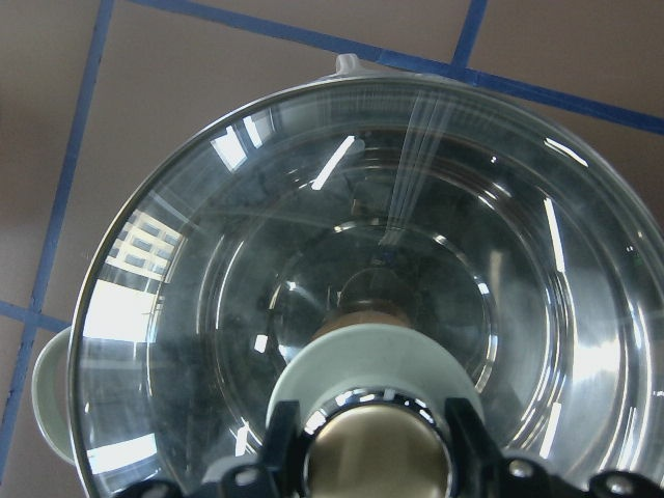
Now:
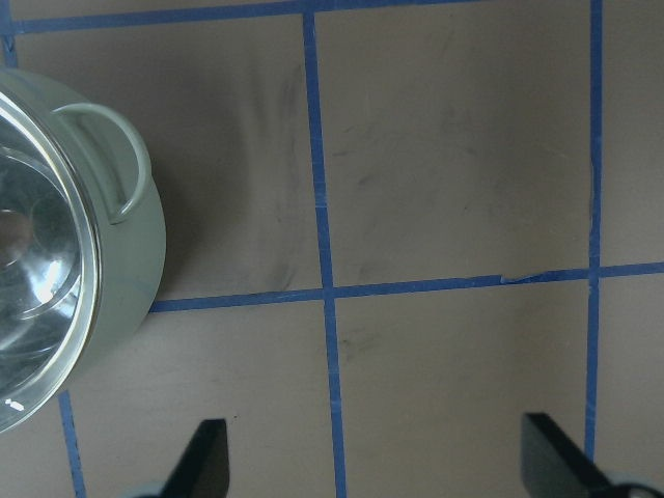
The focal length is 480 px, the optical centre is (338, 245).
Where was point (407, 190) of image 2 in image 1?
out of view
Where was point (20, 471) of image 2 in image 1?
out of view
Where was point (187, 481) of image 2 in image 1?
on the gripper
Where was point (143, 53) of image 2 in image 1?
[611, 158]
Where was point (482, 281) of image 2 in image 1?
out of view
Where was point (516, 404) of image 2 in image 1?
out of view
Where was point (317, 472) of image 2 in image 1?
out of view
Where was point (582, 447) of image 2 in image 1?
out of view
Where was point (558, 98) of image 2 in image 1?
out of view
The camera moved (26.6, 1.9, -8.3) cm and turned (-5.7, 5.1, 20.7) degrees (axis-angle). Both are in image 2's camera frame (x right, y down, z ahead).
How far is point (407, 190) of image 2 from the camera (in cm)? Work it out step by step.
Match in image 1: out of view, so can't triangulate
Depth ≈ 41.1 cm
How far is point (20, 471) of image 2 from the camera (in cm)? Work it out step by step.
Match in image 1: out of view, so can't triangulate
Depth ≈ 44.1 cm
